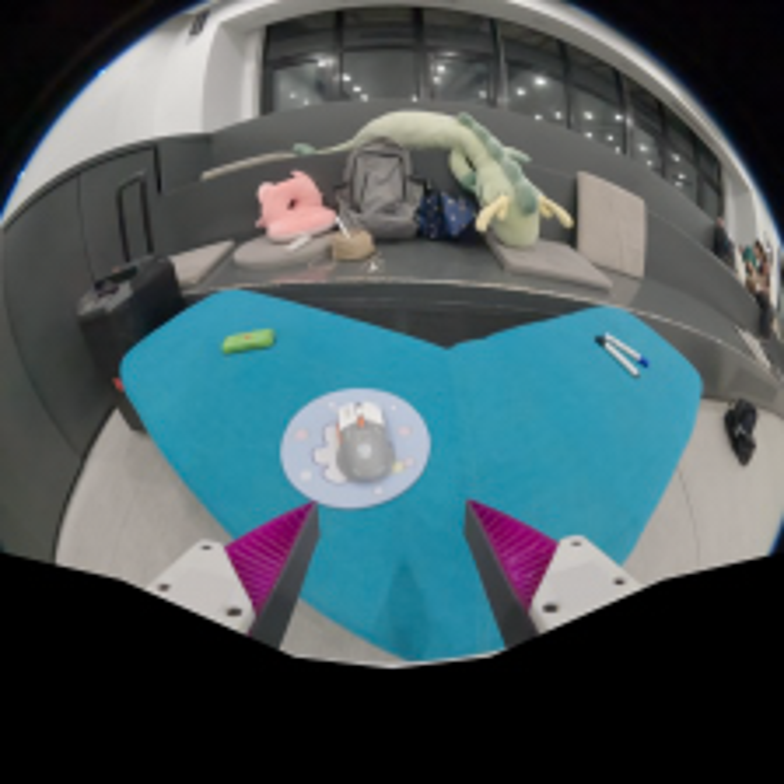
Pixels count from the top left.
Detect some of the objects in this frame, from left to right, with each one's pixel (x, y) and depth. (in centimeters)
- gray seat cushion: [190, 267]; 93.1 cm
- green eraser: [260, 337]; 56.4 cm
- gray seat cushion: [264, 253]; 95.1 cm
- pink neck pillow: [292, 208]; 109.4 cm
- gray computer mouse: [362, 446]; 35.0 cm
- gray backpack: [379, 194]; 99.3 cm
- dark blue bag: [439, 215]; 105.6 cm
- green dragon plush toy: [512, 208]; 87.1 cm
- gray seat cushion: [558, 260]; 97.0 cm
- gray seat cushion: [610, 218]; 100.1 cm

